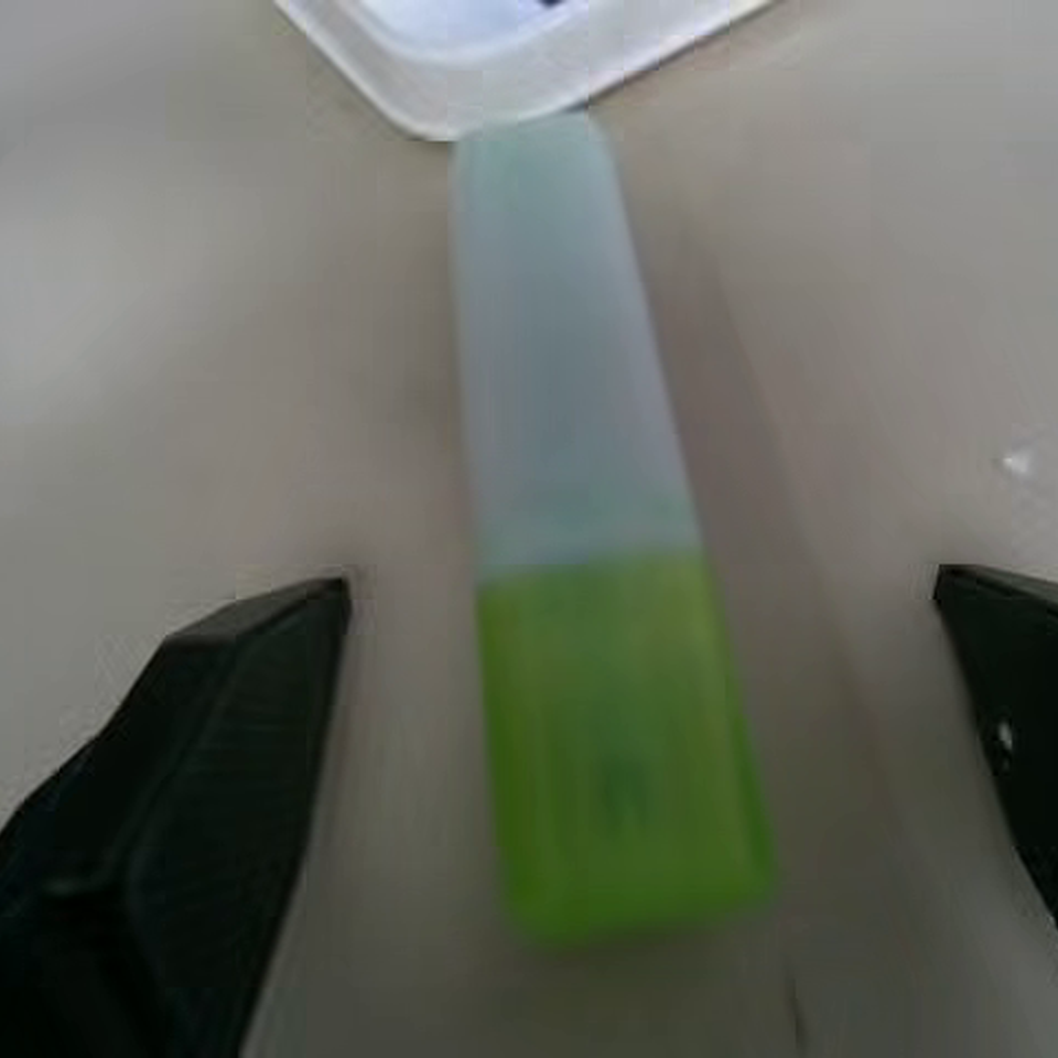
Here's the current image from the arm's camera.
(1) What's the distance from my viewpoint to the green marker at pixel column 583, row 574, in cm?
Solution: About 9.0 cm.
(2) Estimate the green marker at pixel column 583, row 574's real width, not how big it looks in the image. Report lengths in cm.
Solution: About 2.5 cm.
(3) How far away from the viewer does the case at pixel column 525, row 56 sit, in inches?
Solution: About 5.2 in.
